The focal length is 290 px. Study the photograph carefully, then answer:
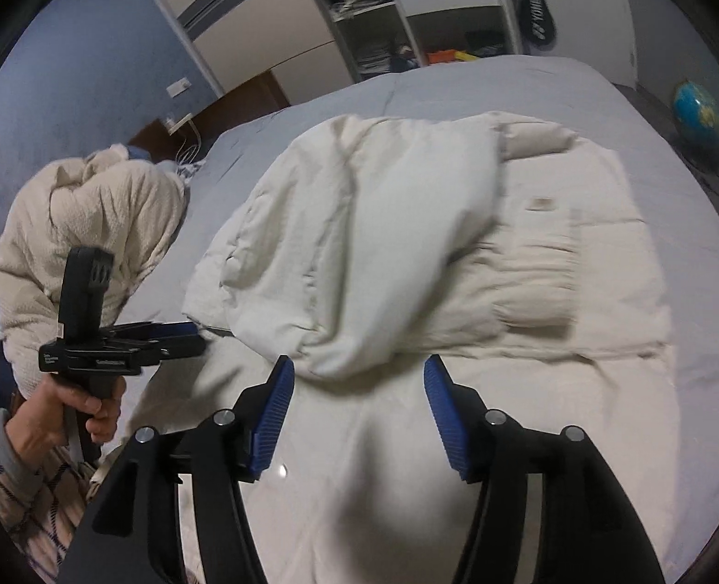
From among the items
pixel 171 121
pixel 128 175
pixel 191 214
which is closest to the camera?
pixel 128 175

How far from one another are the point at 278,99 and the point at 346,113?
57.8cm

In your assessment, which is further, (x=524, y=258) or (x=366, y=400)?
(x=366, y=400)

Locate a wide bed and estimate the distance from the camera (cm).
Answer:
(524, 79), 44.0 cm

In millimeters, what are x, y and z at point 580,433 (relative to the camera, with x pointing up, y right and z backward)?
(-41, 64, -56)

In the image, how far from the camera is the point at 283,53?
1.105m

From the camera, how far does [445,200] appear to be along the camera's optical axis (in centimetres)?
17.1

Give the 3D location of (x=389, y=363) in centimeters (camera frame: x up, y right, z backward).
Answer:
(-5.2, 2.2, -20.1)

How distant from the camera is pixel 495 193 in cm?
16.2

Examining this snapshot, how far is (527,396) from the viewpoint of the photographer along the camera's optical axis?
14.6 centimetres

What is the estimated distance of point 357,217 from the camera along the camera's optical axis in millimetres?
188

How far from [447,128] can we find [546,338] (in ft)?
0.597

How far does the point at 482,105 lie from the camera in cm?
42.2

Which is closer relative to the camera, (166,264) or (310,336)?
(310,336)

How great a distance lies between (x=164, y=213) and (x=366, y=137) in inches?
28.38

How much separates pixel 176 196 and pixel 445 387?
95.3 centimetres

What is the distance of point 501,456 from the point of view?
5.6 centimetres

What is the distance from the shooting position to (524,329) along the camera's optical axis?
159 mm
